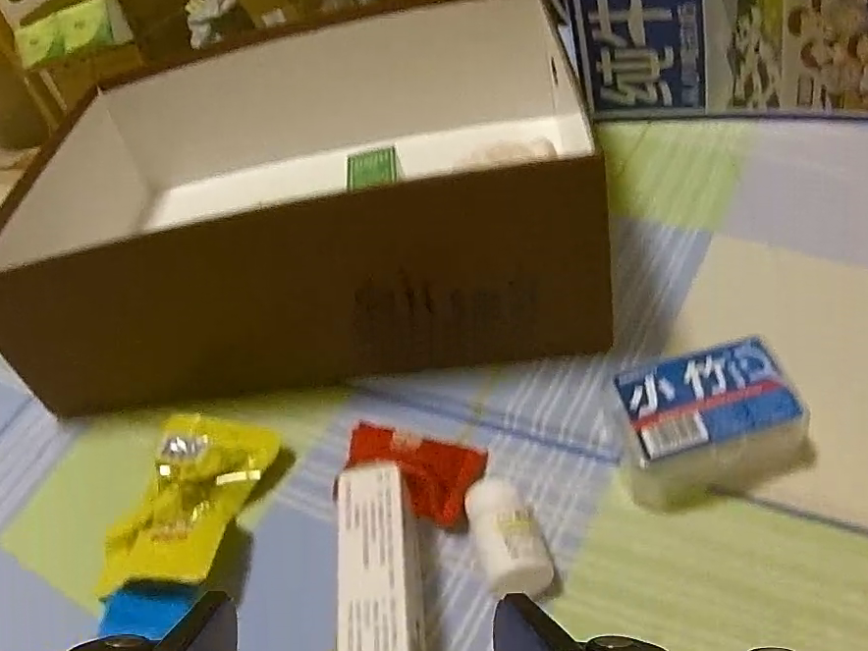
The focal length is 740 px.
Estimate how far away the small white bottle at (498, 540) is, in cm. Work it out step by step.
Actual size: about 2.7 cm
Edges: (476, 549), (538, 526)
Size in the image = sqrt((538 - 476)^2 + (549 - 526)^2) = 66 px
Depth = focal length * actual size / size in the image = 740 * 2.7 / 66 = 30.3 cm
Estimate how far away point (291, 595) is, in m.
0.33
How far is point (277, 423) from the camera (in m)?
0.40
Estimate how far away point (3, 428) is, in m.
0.46
